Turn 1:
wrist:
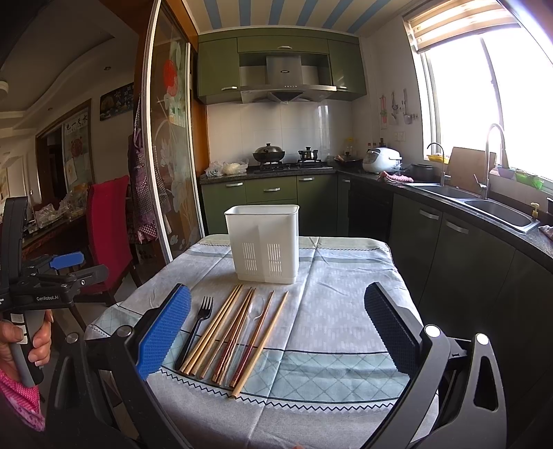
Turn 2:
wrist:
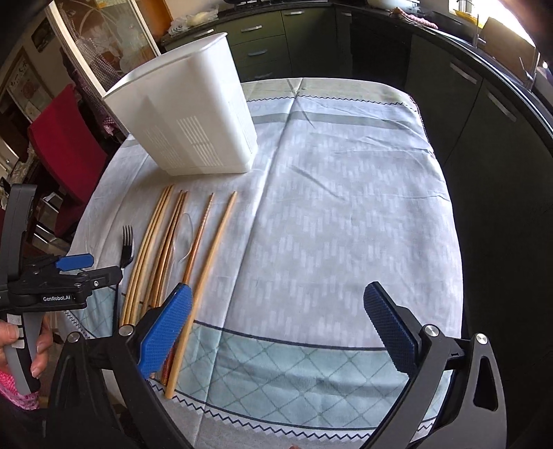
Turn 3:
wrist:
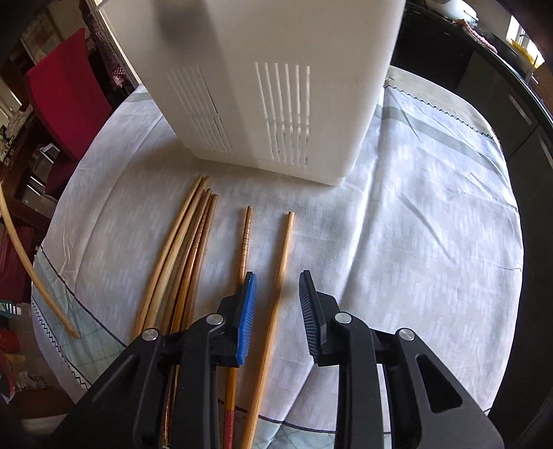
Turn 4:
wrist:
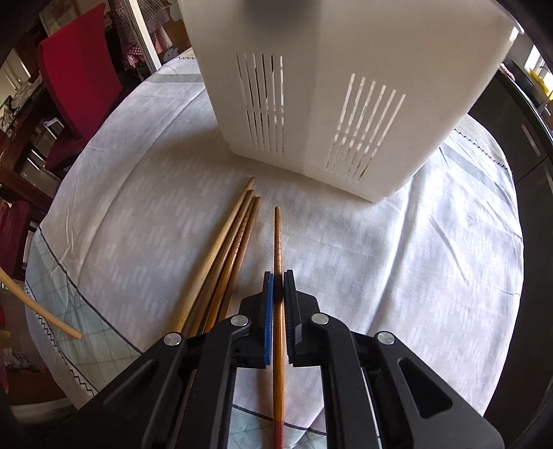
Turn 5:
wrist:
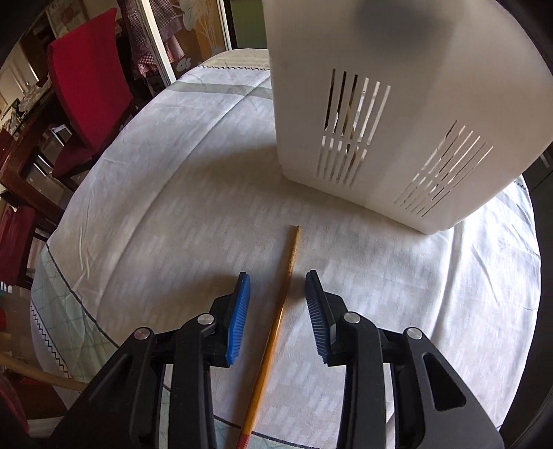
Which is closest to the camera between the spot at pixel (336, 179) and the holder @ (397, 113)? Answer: the holder @ (397, 113)
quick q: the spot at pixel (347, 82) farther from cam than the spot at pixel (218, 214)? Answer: no
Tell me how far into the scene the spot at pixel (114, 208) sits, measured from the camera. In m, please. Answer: 0.16 meters
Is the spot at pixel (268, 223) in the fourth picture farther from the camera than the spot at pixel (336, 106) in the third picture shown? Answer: yes
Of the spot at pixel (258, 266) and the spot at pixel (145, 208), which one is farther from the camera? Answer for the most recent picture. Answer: the spot at pixel (145, 208)
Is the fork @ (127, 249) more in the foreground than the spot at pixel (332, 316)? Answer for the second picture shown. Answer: no
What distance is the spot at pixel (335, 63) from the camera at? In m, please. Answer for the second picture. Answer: 1.34 meters
